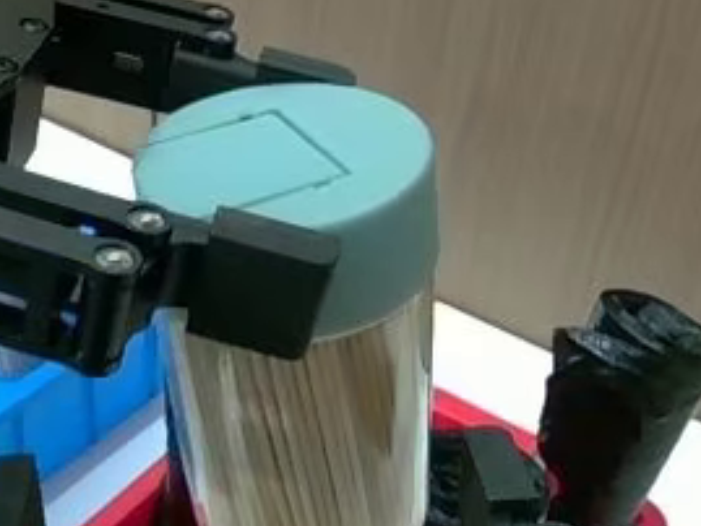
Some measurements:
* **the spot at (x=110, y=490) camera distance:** 49.9 cm
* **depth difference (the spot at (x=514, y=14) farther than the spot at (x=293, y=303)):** 41.7 cm
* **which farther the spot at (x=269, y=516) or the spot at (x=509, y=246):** The spot at (x=509, y=246)
